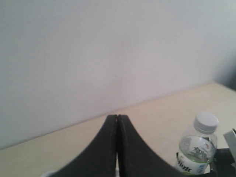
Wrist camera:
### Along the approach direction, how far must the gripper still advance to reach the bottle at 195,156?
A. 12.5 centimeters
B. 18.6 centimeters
B

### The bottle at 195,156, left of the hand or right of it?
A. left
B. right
B

